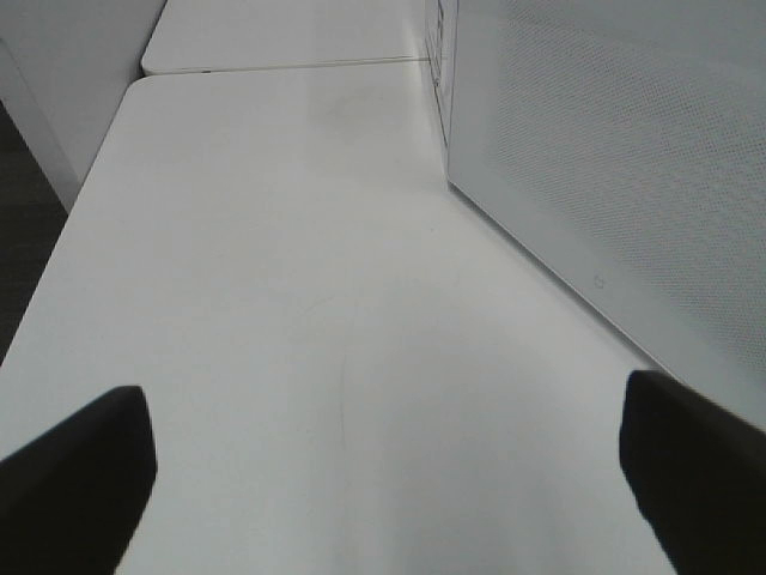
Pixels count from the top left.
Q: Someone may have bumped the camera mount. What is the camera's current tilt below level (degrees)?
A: 50 degrees
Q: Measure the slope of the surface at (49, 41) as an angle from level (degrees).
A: 89 degrees
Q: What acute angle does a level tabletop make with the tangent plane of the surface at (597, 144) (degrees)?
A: 89 degrees
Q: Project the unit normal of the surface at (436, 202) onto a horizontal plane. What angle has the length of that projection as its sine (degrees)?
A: 0 degrees
